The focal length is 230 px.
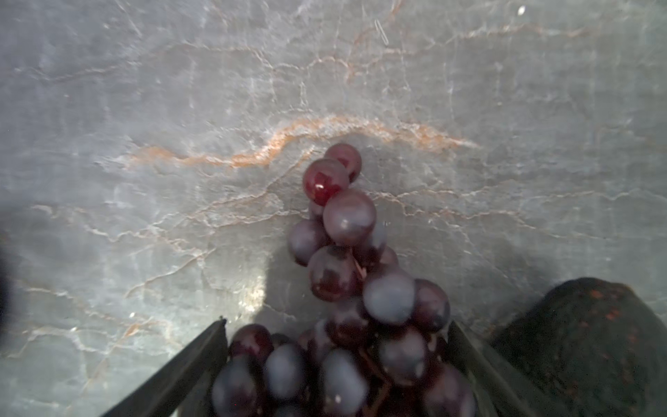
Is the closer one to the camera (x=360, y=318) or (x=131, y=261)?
(x=360, y=318)

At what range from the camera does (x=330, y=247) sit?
8.5cm

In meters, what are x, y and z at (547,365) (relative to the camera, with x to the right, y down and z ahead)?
(0.078, 0.057, 0.086)

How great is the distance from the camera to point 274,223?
0.391 feet

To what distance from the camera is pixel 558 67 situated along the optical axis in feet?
0.365

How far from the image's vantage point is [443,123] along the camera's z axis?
114 mm

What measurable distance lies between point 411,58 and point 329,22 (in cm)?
4.3

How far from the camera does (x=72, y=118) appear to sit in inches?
4.78

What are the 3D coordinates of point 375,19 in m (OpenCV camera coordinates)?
(0.019, -0.082, 0.114)

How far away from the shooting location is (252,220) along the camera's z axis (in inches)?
4.70

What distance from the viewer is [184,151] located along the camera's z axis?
120 millimetres

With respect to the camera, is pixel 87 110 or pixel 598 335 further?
pixel 87 110

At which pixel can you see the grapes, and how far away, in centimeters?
[348, 216], 7.8 centimeters

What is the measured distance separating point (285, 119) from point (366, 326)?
9.3 centimetres

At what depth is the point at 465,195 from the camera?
115 mm

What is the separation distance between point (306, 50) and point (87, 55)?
0.372 ft

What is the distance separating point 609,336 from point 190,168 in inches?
7.27
